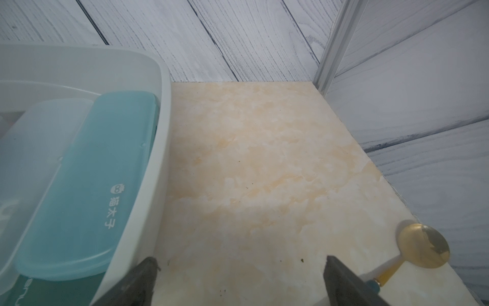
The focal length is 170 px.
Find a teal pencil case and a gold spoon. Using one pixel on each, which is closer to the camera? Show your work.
Teal pencil case: pixel (87, 190), depth ≈ 14.4 cm
Gold spoon: pixel (423, 249), depth ≈ 17.4 cm
Compare the depths: 14.4 < 17.4
Closer to the camera: teal pencil case
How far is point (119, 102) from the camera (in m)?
0.218
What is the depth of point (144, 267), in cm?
8.2
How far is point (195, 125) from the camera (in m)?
0.278
